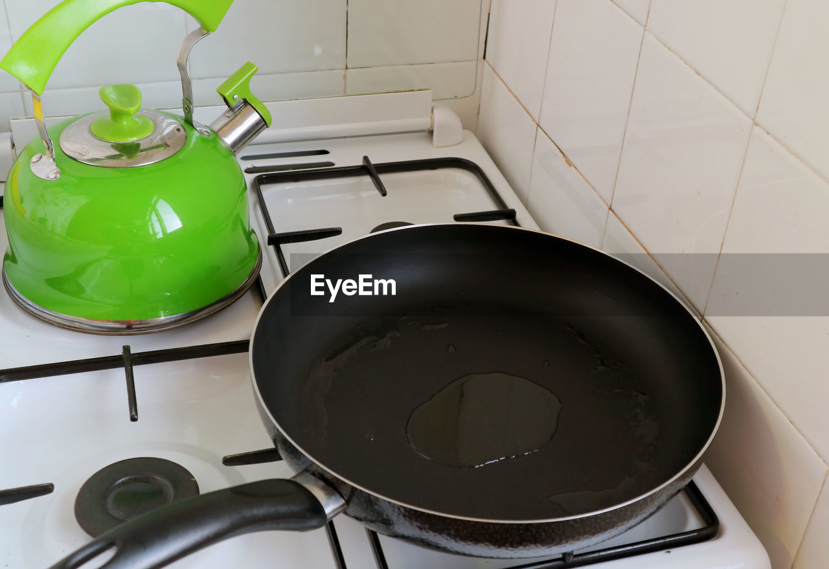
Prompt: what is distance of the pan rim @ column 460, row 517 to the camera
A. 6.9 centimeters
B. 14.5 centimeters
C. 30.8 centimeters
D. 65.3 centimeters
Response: D

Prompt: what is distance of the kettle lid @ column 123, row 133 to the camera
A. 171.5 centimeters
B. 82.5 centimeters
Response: B

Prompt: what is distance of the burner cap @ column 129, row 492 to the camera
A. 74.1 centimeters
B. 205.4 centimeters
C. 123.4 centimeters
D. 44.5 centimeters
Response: A

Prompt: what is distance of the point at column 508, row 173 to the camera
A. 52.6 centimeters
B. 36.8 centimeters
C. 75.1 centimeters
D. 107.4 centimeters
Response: D

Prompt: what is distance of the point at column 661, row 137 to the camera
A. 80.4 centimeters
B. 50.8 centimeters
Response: A

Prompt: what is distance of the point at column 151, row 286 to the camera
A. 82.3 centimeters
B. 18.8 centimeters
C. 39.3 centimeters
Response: A

